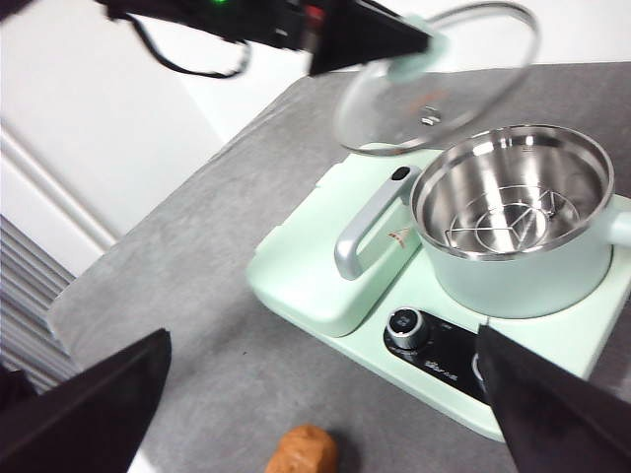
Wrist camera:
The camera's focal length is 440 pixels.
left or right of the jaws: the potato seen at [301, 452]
left
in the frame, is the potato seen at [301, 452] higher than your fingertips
no
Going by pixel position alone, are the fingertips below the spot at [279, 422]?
no
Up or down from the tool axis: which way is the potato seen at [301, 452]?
down
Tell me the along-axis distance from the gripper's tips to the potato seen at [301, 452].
about 18.4 cm
